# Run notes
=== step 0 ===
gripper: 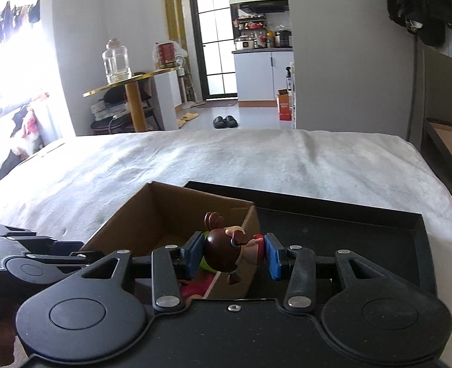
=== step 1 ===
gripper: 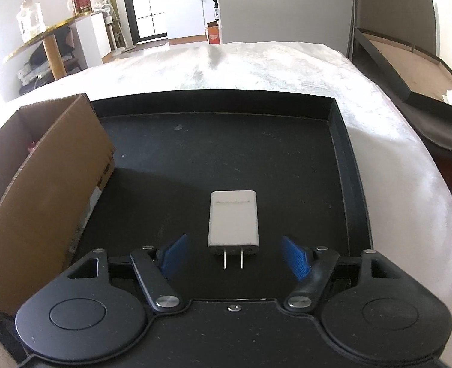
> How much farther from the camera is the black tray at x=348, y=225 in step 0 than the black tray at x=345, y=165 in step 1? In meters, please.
0.113m.
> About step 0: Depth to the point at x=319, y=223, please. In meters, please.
0.311m.
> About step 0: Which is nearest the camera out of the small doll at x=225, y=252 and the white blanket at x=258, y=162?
The small doll.
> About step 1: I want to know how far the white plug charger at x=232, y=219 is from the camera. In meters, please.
0.143m.
